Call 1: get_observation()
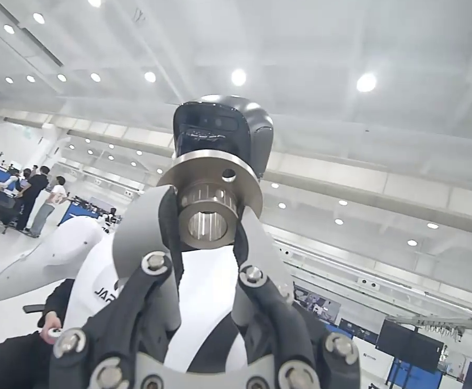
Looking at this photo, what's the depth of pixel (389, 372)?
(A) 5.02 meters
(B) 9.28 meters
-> A
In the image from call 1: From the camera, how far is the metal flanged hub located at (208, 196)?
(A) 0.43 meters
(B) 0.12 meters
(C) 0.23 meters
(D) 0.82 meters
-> B
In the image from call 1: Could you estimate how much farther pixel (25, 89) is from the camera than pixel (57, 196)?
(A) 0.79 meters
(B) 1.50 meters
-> B
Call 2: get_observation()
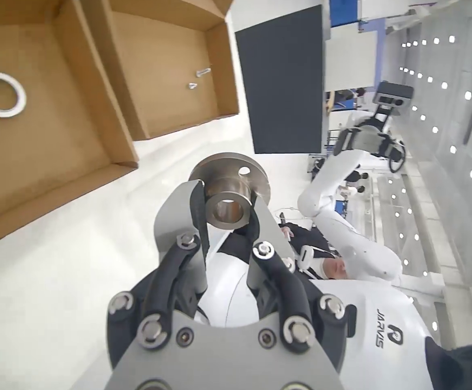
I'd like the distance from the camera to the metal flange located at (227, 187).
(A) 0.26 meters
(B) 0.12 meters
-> B
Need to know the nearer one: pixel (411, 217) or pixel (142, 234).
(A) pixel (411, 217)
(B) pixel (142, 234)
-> B
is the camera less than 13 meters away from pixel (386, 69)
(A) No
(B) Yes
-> B
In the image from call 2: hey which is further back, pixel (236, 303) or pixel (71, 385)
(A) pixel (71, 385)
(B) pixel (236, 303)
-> B
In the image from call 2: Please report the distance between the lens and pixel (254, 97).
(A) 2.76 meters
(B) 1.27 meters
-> B
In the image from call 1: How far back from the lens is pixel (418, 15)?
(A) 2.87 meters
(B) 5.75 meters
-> A
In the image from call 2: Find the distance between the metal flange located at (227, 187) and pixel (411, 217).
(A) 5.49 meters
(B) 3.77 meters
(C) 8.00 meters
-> C
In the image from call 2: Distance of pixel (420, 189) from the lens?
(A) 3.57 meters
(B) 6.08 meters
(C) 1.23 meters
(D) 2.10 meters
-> B
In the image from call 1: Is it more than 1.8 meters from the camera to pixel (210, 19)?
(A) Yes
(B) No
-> A
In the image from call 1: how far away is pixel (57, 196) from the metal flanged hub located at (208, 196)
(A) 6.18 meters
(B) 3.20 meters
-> A
